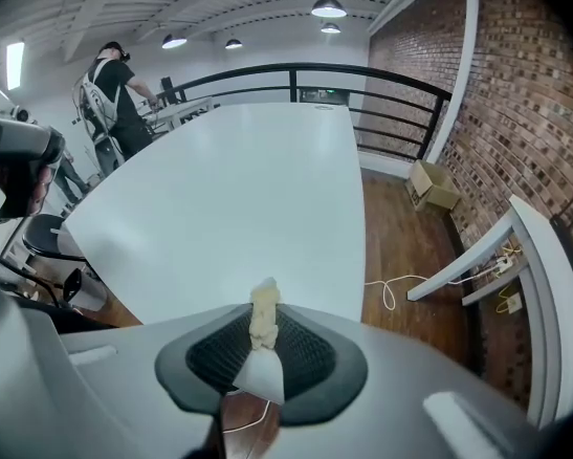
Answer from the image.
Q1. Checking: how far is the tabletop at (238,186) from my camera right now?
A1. About 7.9 in from the camera.

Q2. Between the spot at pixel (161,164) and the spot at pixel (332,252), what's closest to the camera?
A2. The spot at pixel (332,252), I think.

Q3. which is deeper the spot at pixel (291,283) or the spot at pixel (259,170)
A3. the spot at pixel (259,170)

